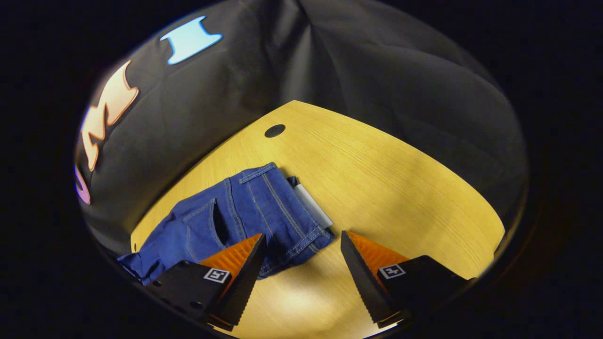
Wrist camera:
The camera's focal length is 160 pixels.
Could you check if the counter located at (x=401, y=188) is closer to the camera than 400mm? yep
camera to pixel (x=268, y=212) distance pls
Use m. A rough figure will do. roughly 0.18m
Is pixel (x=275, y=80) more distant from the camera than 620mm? nope
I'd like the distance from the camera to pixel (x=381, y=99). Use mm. roughly 423mm
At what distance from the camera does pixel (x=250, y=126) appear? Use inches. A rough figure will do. roughly 18in
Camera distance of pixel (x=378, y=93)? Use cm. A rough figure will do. roughly 42cm
